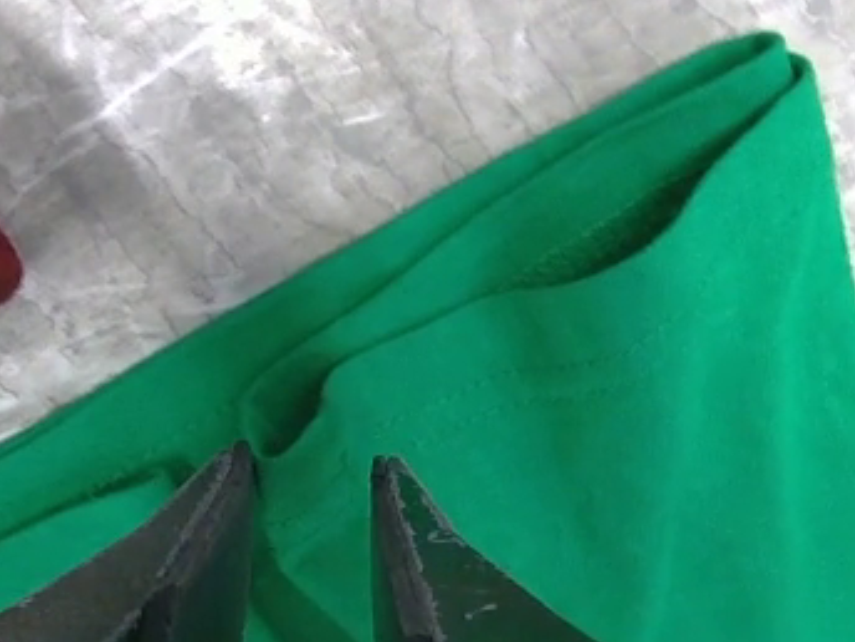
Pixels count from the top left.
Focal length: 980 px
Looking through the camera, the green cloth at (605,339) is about 17.4 centimetres away.
